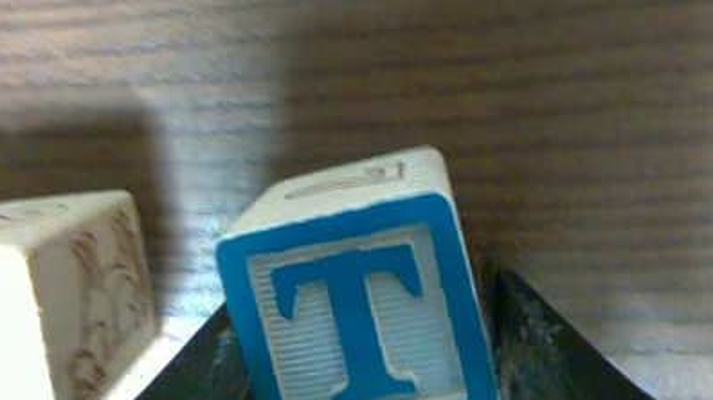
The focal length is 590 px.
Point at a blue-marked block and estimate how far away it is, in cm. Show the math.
Pixel: (344, 272)
Edge pixels: (238, 333), (471, 278)
Span in pixels = √((471 − 238)² + (333 − 278)²) = 239 px
Physical span ≈ 3.0 cm
Depth = focal length × physical span ÷ span in pixels = 590 × 3.0 ÷ 239 = 7.4 cm
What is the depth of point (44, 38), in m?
0.102
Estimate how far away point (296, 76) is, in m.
0.099
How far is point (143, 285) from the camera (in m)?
0.103
